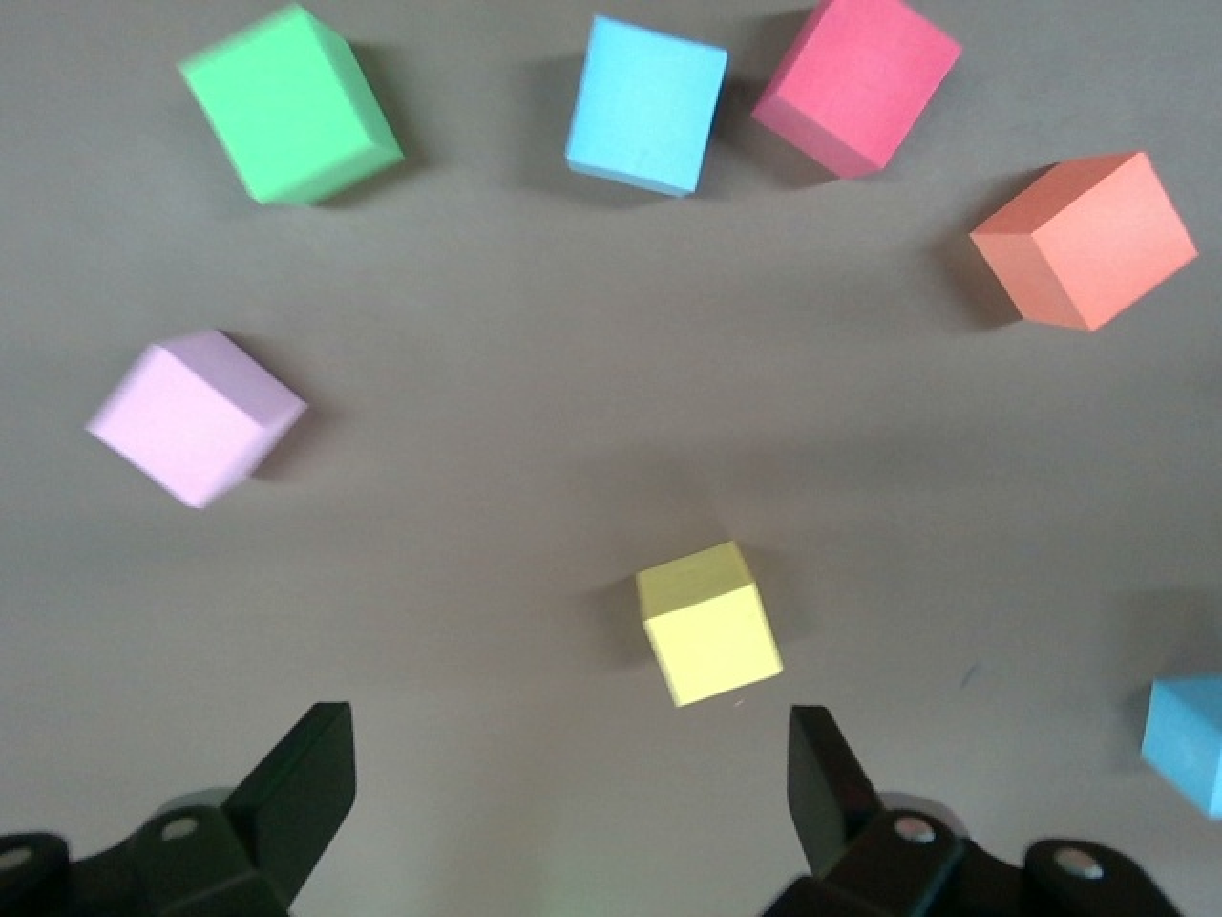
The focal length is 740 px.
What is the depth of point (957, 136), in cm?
39.3
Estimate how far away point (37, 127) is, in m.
0.375
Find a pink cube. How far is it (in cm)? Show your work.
Pixel: (197, 411)
Edge pixels: (148, 472), (246, 355)
Span in pixels = sqrt((246 - 148)**2 + (472 - 355)**2) = 153 px
Actual span ~ 7.8 cm
Depth = focal length * actual span / span in pixels = 740 * 7.8 / 153 = 37.7 cm
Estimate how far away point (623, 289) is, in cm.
41.1
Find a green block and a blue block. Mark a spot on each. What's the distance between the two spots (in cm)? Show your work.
Green block: pixel (281, 90), depth ~ 32.1 cm
Blue block: pixel (652, 85), depth ~ 32.7 cm
Difference across the image ~ 16.2 cm
Depth difference = 32.7 - 32.1 = 0.6 cm
Straight-line distance = sqrt(difference across the image**2 + depth difference**2) = sqrt(16.2**2 + 0.6**2) = 16.2 cm
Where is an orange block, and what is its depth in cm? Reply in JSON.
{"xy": [1093, 237], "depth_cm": 35.1}
